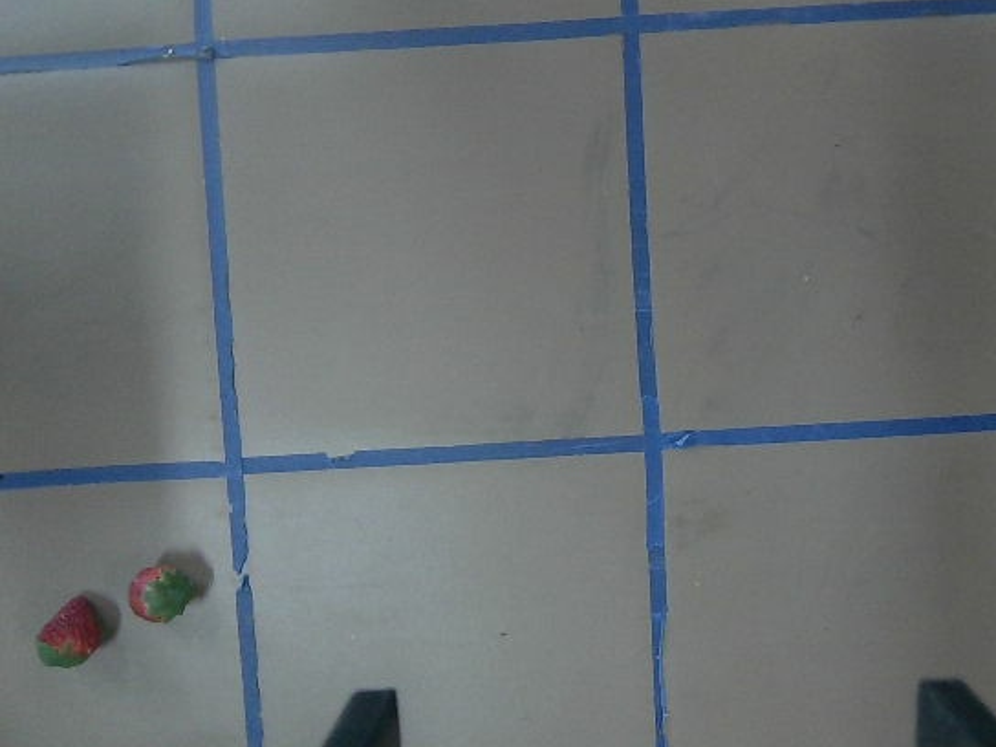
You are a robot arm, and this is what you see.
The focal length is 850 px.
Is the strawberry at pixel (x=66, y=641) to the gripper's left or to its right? left
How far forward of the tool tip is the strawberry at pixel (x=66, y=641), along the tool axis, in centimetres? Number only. 29.7
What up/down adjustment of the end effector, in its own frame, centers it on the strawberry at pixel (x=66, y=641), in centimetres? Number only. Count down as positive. 10.9
